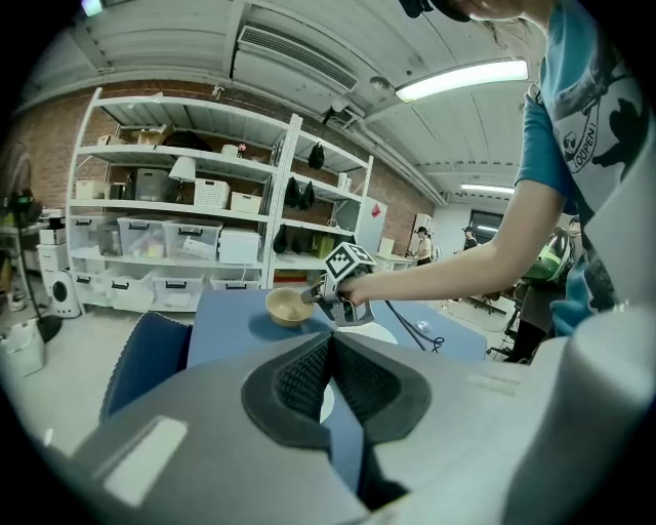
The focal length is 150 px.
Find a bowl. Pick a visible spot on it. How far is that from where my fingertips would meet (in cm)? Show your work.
Where the fingertips would meet: at (341, 328), depth ≈ 11.0 cm
Bowl: at (285, 307), depth ≈ 40.3 cm
Ahead = object depth − fingertip depth = 40.3 − 11.0 = 29.3 cm
Right of the fingertips ≈ -13.3 cm
Down from the fingertips ≈ 8.2 cm
Straight-line distance = √(ahead² + right² + down²) = √(29.3² + (-13.3)² + 8.2²) = 33.2 cm
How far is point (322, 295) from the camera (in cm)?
32.4
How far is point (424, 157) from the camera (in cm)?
250.4
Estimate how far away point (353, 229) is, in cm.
186.3
